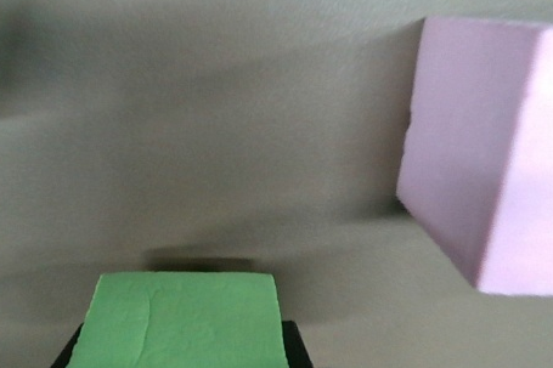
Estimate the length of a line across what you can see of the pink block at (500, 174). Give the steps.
Real size ≈ 6.4 cm
Edges: (500, 21), (500, 294)
Apparent size = 294 - 21 = 273 px
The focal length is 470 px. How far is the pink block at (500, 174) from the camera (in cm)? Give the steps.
Distance = focal length * real size / apparent size = 470 * 6.4 / 273 = 11.0 cm
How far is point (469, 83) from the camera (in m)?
0.119
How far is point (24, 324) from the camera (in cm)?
18.6
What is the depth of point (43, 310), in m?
0.184
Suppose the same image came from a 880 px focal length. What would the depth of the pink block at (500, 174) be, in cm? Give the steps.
Distance = focal length * real size / apparent size = 880 * 6.4 / 273 = 20.6 cm
